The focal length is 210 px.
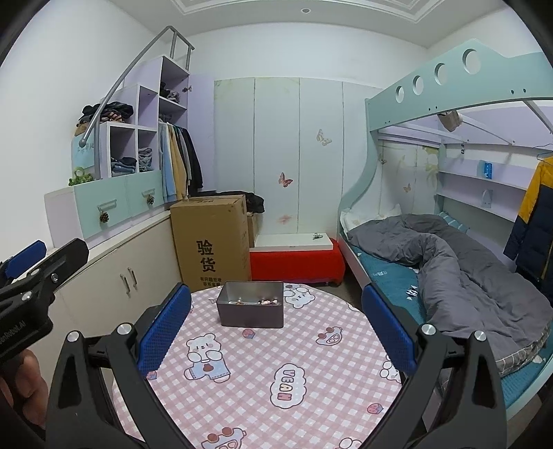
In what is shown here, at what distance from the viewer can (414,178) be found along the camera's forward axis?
1.776m

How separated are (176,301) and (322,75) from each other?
6.885ft

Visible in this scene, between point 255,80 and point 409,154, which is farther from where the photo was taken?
point 409,154

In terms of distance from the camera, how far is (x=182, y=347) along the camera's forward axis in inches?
14.29

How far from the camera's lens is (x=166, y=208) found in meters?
1.364

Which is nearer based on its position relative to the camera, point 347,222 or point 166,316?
point 166,316

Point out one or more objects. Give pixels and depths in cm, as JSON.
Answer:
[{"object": "light metal tin", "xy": [251, 308], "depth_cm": 41.8}, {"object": "bench", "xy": [311, 349], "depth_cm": 36.8}]

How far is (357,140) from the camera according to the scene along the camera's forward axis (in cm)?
171.9

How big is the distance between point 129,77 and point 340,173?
198.3 cm

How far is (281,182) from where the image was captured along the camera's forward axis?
1.859 meters

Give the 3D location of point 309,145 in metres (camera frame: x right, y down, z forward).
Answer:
(0.290, -0.695, 1.759)

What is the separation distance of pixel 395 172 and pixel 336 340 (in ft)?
6.183

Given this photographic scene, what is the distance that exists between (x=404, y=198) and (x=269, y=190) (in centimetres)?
134.2

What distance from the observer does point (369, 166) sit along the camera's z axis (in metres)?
1.763

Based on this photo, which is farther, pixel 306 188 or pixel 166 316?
pixel 306 188

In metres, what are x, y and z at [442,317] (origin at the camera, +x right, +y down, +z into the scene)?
(0.601, 0.332, 0.538)

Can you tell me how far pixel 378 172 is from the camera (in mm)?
1789

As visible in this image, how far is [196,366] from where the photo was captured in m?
0.317
